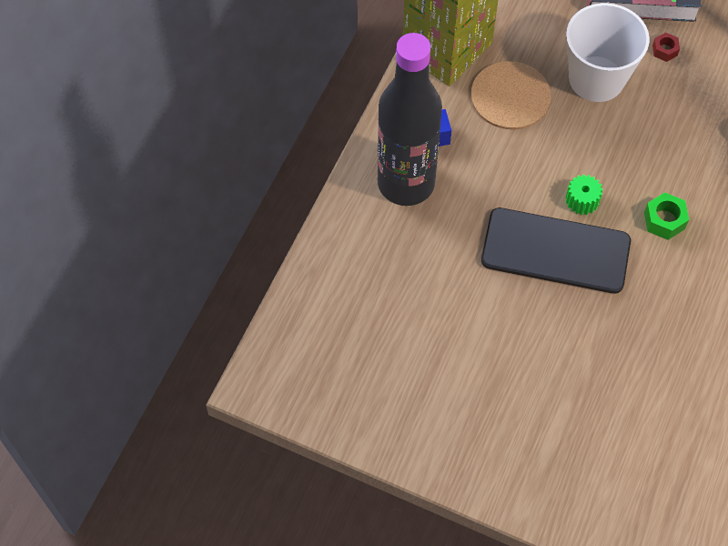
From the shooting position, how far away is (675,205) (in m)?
1.37

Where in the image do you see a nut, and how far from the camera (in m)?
[669, 42], 1.472 m

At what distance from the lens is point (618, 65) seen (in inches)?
57.41

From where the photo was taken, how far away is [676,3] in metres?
1.47

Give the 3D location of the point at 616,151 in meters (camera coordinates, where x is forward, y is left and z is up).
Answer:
(1.417, -0.264, 0.127)

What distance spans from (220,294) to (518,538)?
47.18 inches

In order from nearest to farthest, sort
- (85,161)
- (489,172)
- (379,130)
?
(379,130), (489,172), (85,161)

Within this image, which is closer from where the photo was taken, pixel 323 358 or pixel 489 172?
pixel 323 358

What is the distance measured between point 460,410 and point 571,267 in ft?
0.62

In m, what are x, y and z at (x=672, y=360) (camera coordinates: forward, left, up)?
(1.309, -0.298, -0.085)

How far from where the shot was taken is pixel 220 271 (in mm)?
2355

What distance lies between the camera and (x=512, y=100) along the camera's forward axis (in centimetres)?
144.1

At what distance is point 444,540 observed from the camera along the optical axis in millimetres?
2149

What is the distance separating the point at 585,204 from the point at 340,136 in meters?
1.18

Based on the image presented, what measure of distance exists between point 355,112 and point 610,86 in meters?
1.14

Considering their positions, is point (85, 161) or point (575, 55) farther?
point (85, 161)

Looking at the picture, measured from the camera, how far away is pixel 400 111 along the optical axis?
4.100 ft

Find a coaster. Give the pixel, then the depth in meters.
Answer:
(510,95), 1.444 meters

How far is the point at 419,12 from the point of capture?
138.4 centimetres
